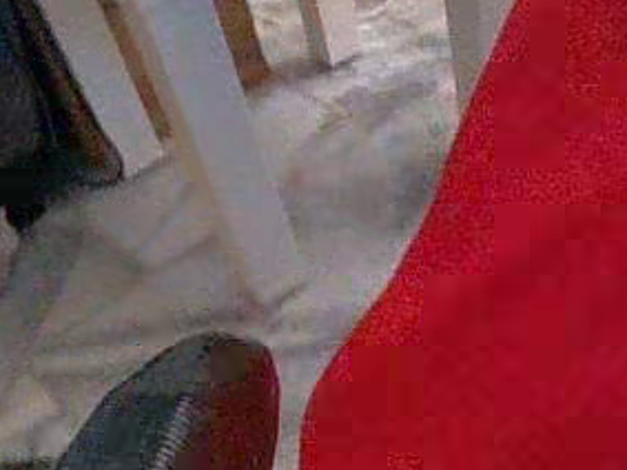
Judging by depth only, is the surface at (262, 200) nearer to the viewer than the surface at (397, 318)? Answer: nope
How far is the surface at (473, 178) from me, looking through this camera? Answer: approx. 320 mm
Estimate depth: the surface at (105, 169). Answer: approx. 971 mm
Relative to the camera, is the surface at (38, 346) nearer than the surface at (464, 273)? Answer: nope
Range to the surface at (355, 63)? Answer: approx. 1052 mm
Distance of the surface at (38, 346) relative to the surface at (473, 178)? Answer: approx. 609 mm
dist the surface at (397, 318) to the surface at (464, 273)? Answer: approx. 41 mm
